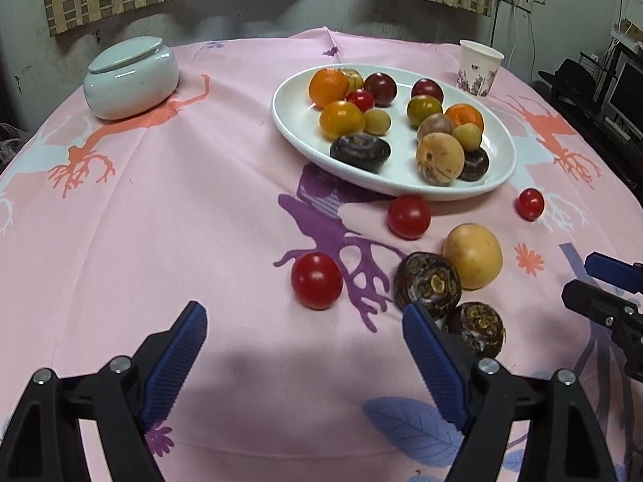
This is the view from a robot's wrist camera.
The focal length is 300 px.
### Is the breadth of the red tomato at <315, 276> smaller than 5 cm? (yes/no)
Yes.

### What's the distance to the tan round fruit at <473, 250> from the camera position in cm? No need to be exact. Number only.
17

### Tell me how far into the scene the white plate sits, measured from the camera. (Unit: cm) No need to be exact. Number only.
29

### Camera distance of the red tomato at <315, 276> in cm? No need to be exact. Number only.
16

